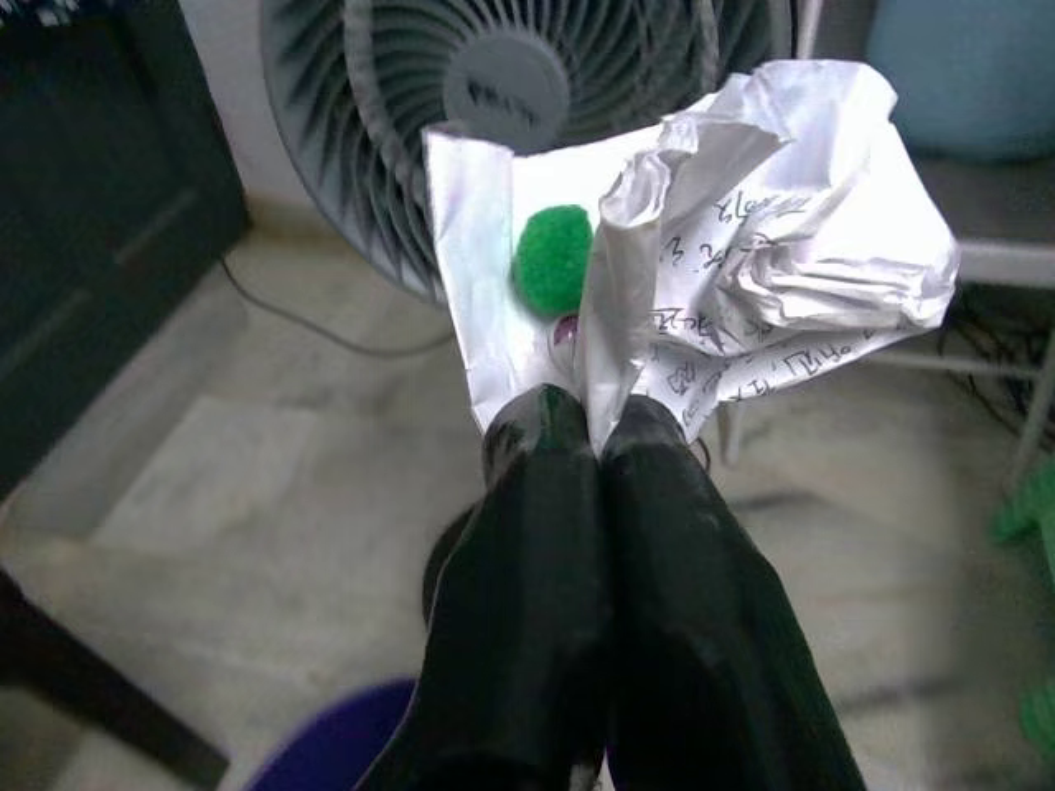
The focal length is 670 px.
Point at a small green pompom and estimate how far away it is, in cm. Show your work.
Pixel: (551, 249)
Endpoints: (540, 317), (559, 207)
Apparent span = sqrt((559 - 540)^2 + (317 - 207)^2) = 112 px
Physical span ≈ 2.0 cm
Depth = focal length * physical span / apparent span = 670 * 2.0 / 112 = 12.0 cm
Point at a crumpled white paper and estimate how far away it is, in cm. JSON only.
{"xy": [742, 246], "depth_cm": 10.5}
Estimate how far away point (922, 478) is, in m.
0.938
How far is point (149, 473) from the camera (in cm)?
97.4
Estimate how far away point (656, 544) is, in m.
0.064
